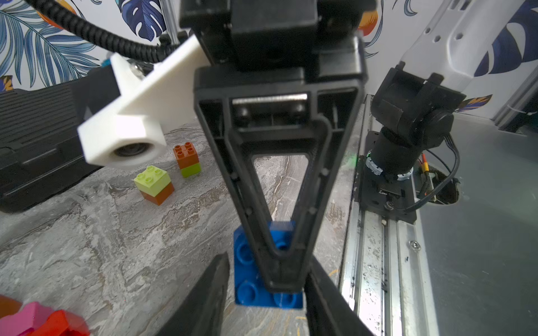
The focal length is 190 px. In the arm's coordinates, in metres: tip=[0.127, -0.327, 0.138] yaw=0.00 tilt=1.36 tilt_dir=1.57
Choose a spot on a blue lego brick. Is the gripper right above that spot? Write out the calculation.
Blue lego brick: at (250, 279)
Where the gripper would land: (262, 330)
Error right in the image ~ -0.007 m
Error up in the image ~ -0.008 m, after correcting for the viewing angle (in raw pixels, the point is above the landing spot)
Image right, in the arm's axes = (cos(yaw), sin(yaw)) = (cos(0.00), sin(0.00)) = (1.000, 0.000)
Image up, in the arm's axes = (-sin(yaw), cos(yaw)) = (0.000, 1.000)
Move = error right * image right + error up * image up = -0.007 * (1.000, 0.000) + (-0.008) * (0.000, 1.000) = (-0.007, -0.008) m
Target = tip + move = (0.127, -0.327) + (-0.007, -0.008) = (0.120, -0.335) m
Distance to move = sqrt((-0.007)**2 + (-0.008)**2) = 0.011 m
Lined up (within 0.02 m)? 0.011 < 0.02, so yes
